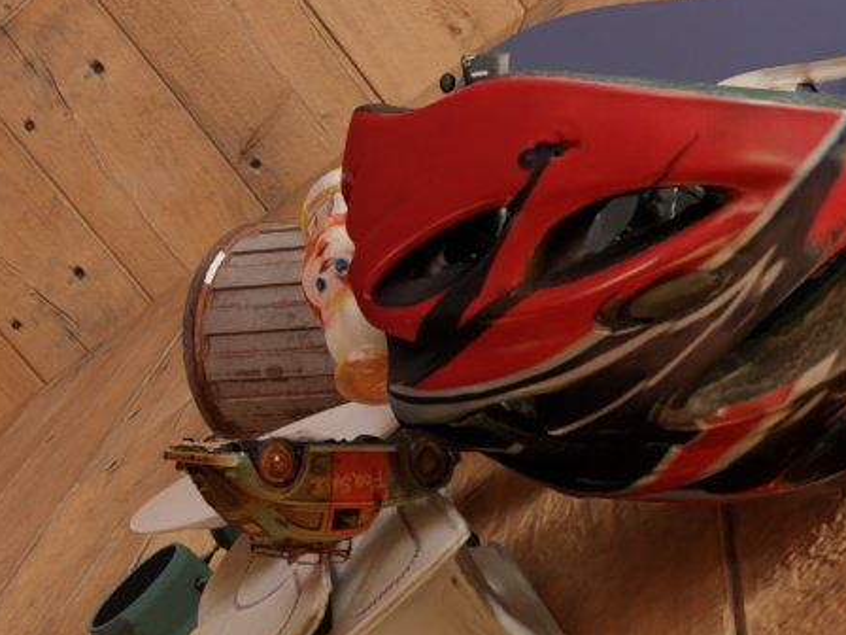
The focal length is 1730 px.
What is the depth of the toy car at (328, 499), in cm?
62.2
